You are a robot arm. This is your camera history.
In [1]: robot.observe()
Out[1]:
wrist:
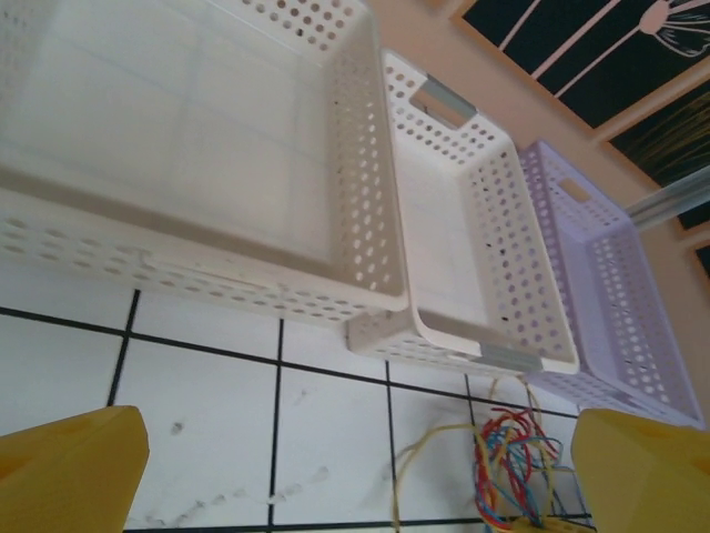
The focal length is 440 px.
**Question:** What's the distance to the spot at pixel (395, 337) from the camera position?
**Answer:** About 29.9 centimeters from the camera.

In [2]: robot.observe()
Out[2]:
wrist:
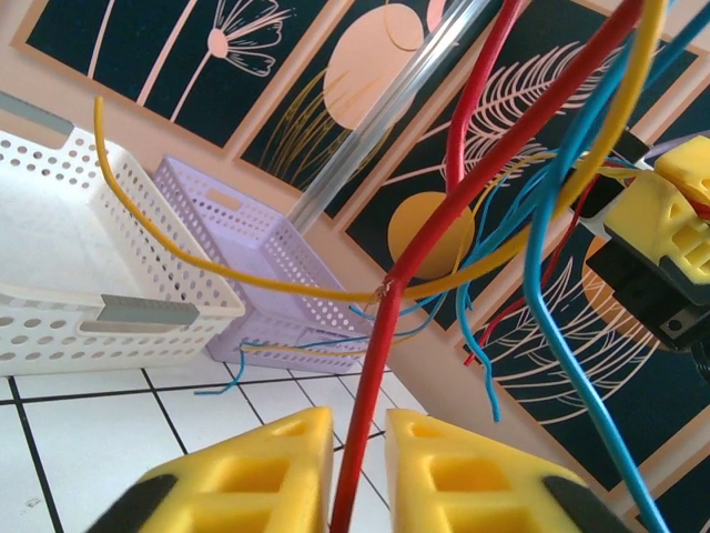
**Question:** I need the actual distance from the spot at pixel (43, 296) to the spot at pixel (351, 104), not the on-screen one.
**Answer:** It comes to 74.8 centimeters.

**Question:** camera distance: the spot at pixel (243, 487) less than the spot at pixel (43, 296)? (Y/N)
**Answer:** Y

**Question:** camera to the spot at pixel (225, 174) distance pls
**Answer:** 79.8 centimeters from the camera.

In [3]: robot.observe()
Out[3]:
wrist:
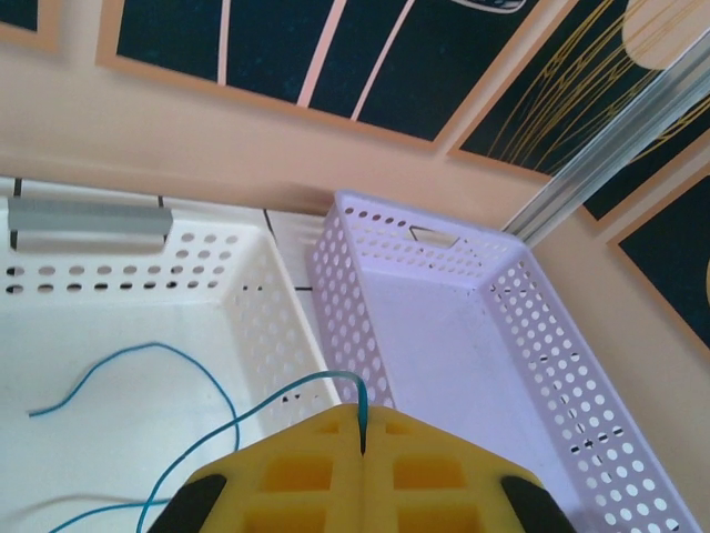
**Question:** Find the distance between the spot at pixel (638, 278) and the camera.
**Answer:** That's 57.3 centimeters.

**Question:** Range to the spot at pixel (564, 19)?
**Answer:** It's 40.5 centimeters away.

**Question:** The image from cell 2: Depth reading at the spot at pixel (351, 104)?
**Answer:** Somewhere near 88.5 centimeters.

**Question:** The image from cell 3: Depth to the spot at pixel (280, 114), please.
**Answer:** It's about 37.7 centimeters away.

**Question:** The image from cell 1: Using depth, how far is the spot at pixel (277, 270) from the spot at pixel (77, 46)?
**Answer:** I get 23.3 centimeters.

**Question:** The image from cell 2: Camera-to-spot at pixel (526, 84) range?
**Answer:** Roughly 81.9 centimeters from the viewpoint.

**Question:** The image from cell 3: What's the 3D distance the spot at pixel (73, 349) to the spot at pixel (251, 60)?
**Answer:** 23.5 centimeters

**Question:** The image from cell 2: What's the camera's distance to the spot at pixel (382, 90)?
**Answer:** Estimated at 91.5 centimeters.

